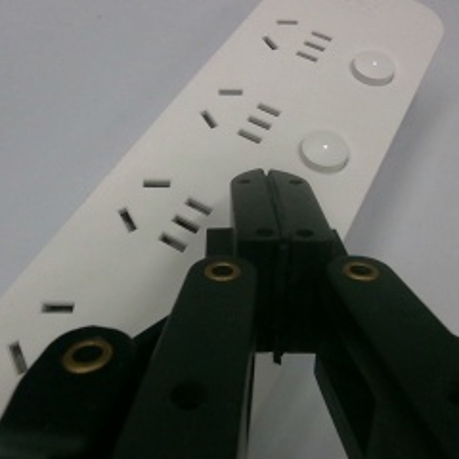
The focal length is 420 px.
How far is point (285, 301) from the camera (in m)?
0.084
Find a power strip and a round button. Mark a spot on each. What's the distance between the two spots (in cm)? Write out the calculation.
Power strip: pixel (291, 106), depth ≈ 13.7 cm
Round button: pixel (322, 148), depth ≈ 12.7 cm
Offset in the image plane ≈ 1.8 cm
Depth offset = 13.7 - 12.7 = 1.0 cm
Straight-line distance = sqrt(offset in the image plane^2 + depth offset^2) = sqrt(1.8^2 + 1.0^2) = 2.1 cm
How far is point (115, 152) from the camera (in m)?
0.165
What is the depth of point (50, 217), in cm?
15.0
